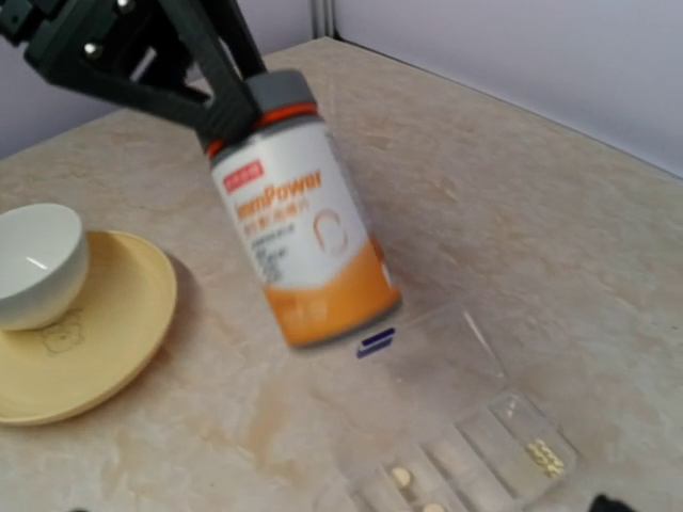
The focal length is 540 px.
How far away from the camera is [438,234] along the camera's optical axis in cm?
47.8

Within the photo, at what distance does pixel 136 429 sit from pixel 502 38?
0.633m

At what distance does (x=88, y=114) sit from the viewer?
2.423ft

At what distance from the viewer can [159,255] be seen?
0.436 metres

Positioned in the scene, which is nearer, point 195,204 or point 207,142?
point 207,142

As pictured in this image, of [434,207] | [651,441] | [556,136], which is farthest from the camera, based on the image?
[556,136]

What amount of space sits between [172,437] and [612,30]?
0.601 m

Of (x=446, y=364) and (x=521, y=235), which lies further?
(x=521, y=235)

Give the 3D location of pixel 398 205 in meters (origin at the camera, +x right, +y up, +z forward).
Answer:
(0.059, 0.048, 0.514)

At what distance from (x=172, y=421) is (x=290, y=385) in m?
0.083

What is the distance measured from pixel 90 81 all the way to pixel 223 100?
5.1cm

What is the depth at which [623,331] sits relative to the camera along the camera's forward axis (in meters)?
0.381

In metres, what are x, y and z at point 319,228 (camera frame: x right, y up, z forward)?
(-0.006, 0.010, 0.204)

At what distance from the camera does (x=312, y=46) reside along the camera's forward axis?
858 mm

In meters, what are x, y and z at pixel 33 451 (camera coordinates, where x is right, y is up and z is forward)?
(-0.205, -0.132, 0.328)

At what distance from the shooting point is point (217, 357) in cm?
38.6

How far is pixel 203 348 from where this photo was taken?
1.289 ft

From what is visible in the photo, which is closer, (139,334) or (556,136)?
(139,334)

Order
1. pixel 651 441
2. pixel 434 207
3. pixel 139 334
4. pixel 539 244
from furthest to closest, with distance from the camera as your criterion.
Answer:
pixel 434 207
pixel 539 244
pixel 139 334
pixel 651 441

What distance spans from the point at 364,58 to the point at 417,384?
59.3 cm

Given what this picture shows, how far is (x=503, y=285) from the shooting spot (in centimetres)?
42.6

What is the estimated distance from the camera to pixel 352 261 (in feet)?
0.682
